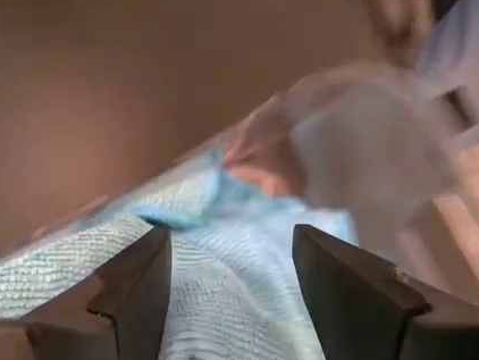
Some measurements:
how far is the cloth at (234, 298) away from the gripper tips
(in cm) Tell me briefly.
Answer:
Around 1.6cm, I'd say.
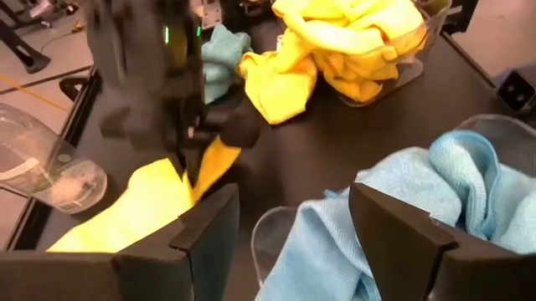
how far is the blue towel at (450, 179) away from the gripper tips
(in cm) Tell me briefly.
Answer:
Around 13.3cm, I'd say.
